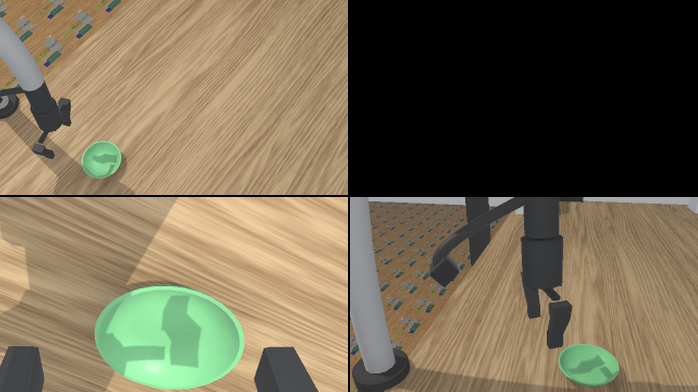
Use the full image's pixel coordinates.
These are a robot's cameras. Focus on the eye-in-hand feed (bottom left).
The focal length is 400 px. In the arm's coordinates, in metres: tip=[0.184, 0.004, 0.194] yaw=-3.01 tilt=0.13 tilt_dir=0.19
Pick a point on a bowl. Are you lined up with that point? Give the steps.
Bowl: at (169, 337)
Spot straight below the gripper: (166, 216)
Error right in the image ~ 0.009 m
Error up in the image ~ -0.099 m
Image right, in the arm's axes = (cos(yaw), sin(yaw)) = (cos(-3.01), sin(-3.01)) = (-0.991, -0.131)
Image up, in the arm's axes = (-sin(yaw), cos(yaw)) = (0.131, -0.991)
Move = error right * image right + error up * image up = 0.009 * (-0.991, -0.131) + (-0.099) * (0.131, -0.991) = (-0.022, 0.097) m
Target = tip + move = (0.184, 0.004) + (-0.022, 0.097) = (0.162, 0.101) m
Distance to move = sqrt((-0.022)**2 + 0.097**2) = 0.099 m
Lined up (within 0.02 m)? 0.099 >= 0.02, so no
